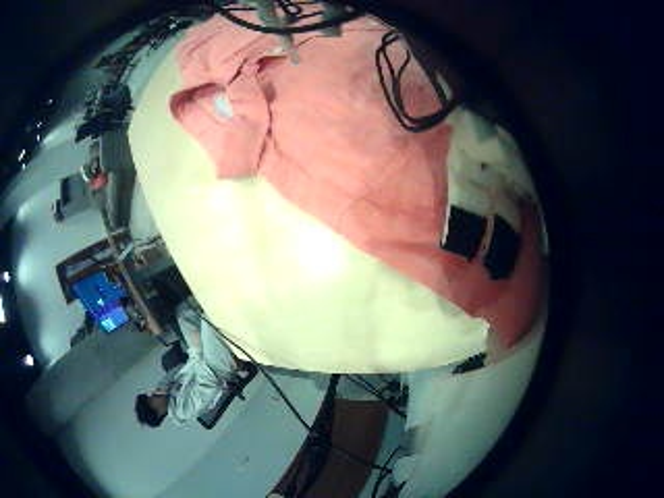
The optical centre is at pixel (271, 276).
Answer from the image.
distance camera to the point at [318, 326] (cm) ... 19.2
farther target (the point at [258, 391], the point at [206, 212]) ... point at [258, 391]
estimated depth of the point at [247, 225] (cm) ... 17.6
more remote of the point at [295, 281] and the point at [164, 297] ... point at [164, 297]
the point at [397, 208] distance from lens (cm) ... 9.3
